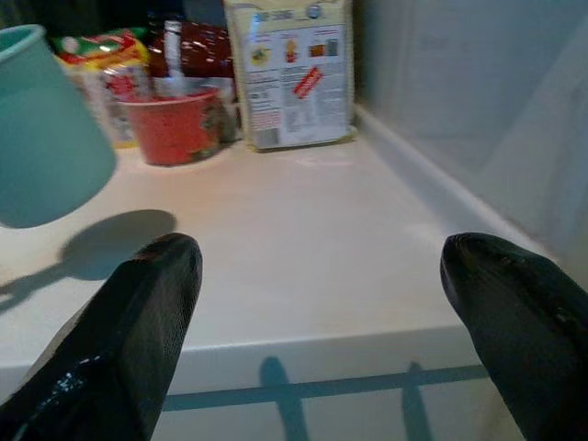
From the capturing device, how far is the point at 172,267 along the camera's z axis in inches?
3.30

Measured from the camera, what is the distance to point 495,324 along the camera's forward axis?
7.8cm

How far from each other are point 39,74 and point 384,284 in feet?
0.778

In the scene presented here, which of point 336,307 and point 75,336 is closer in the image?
point 75,336

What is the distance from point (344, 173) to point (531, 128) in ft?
0.761

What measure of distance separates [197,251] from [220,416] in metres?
0.188

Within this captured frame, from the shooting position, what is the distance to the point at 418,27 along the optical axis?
32.8cm

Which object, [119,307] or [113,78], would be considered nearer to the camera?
[119,307]

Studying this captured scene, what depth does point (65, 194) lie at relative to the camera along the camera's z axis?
22.5 cm

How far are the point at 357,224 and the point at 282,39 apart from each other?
0.866 feet

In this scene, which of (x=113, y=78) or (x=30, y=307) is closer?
(x=30, y=307)

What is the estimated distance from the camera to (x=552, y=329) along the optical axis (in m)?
0.063

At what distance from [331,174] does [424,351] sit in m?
0.239

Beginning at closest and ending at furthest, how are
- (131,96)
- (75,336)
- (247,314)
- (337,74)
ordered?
(75,336) → (247,314) → (337,74) → (131,96)

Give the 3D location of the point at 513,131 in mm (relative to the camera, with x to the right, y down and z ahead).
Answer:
(123, -48, 208)

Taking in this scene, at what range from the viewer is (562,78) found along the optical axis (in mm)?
170

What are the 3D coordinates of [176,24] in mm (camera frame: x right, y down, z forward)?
(-164, -271, 520)

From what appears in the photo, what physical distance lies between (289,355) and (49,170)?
175 millimetres

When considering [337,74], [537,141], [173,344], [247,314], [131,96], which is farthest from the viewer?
[131,96]

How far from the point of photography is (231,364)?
0.208m

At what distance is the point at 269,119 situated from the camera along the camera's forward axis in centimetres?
48.2

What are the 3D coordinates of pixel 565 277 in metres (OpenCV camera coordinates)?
(0.052, 0.012, 0.070)

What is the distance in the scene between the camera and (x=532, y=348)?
6.8cm
